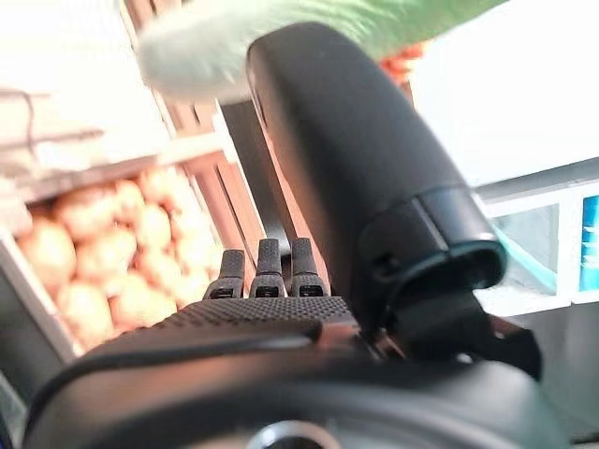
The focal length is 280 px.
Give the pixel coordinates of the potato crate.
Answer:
(104, 253)

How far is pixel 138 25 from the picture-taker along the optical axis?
53.0 centimetres

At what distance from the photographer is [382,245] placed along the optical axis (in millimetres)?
55

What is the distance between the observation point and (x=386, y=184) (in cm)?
5.7

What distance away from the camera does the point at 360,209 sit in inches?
2.29

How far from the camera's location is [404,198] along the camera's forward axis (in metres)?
0.06

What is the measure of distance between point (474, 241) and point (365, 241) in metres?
0.02

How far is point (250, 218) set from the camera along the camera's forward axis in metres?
0.58

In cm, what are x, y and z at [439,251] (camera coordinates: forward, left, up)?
(5.1, -2.6, -0.6)

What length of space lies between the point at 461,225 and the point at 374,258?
0.055 ft

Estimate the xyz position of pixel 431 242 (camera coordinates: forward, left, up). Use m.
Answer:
(0.052, -0.025, -0.004)

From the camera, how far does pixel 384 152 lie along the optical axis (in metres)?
0.06

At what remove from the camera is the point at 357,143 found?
6.2cm
